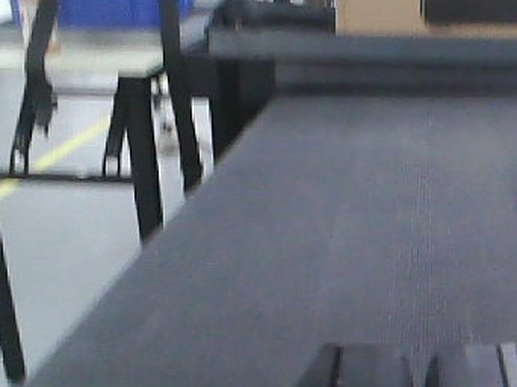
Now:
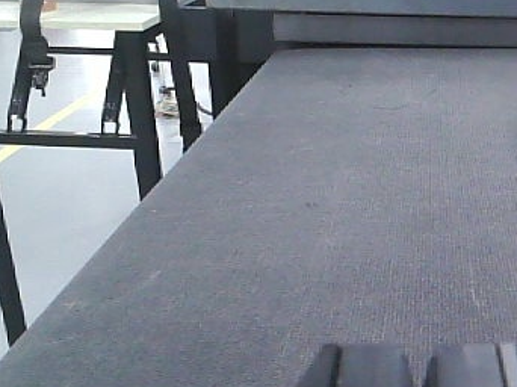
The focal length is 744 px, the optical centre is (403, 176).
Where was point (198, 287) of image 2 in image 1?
[201, 332]
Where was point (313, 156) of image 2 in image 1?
[314, 201]
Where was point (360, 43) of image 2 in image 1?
[360, 88]
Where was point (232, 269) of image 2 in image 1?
[234, 314]
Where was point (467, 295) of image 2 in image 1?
[466, 341]
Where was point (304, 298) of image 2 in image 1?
[305, 343]
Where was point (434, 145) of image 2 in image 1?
[432, 191]
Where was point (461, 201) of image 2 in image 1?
[459, 247]
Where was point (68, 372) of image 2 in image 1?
out of view
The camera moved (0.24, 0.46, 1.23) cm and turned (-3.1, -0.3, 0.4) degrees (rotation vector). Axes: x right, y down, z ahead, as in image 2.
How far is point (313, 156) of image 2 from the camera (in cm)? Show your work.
In image 1: (314, 201)
Lens distortion: small
With the camera's turn undone = (314, 201) rotated by (3.1, 0.3, -0.4) degrees = (318, 161)
Parallax in x = 318 - 313 = 5 px, too small to triangulate
Depth by eye ≈ 63.0 cm
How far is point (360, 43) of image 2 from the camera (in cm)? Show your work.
In image 1: (360, 88)
Lens distortion: small
With the camera's turn undone = (360, 88) rotated by (3.1, 0.3, -0.4) degrees = (363, 47)
Parallax in y = 47 - 43 = 4 px, too small to triangulate
Depth by eye ≈ 96.7 cm
